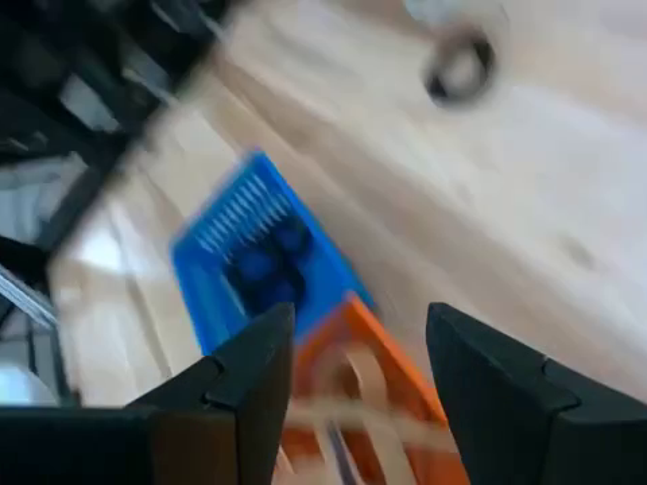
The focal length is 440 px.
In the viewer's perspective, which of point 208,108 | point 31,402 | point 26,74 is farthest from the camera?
point 208,108

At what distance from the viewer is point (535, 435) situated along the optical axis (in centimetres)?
6.1

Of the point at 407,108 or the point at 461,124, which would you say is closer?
the point at 461,124

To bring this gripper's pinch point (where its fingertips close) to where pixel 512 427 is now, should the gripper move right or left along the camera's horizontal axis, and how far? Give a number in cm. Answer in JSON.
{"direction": "right", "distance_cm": 1.9}

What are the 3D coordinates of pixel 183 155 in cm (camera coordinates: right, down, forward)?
(-16.5, -10.3, 51.7)

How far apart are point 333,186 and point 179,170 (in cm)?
23.6

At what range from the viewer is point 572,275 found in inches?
9.08

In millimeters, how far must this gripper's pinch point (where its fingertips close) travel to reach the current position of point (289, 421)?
170

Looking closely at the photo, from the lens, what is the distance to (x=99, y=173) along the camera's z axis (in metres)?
0.60

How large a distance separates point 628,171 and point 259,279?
0.26 meters

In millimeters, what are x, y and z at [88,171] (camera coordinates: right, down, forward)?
(-343, -103, 633)

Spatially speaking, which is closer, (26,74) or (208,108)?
(26,74)

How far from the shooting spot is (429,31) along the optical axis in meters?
0.35

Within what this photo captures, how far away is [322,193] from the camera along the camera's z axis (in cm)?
36.0

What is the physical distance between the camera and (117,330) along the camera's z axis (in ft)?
1.53

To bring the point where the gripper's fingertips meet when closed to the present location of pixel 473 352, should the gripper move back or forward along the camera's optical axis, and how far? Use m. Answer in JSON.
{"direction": "back", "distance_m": 0.030}

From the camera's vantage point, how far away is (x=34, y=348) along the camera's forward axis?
569 mm

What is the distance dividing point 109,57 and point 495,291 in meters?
0.26

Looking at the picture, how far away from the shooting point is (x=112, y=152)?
0.60 m

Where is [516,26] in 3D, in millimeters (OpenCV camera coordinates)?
(135, -151, 305)

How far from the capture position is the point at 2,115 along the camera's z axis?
0.26 m

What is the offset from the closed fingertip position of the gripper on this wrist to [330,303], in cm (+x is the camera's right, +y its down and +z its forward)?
(-0.5, 2.4, 20.1)

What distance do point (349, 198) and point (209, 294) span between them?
13.4 centimetres

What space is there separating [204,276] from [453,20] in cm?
28.4

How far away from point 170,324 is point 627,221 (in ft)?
1.21

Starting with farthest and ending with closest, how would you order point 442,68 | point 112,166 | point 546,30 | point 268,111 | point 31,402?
point 112,166 > point 268,111 > point 442,68 > point 546,30 > point 31,402

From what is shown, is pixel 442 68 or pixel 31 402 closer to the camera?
pixel 31 402
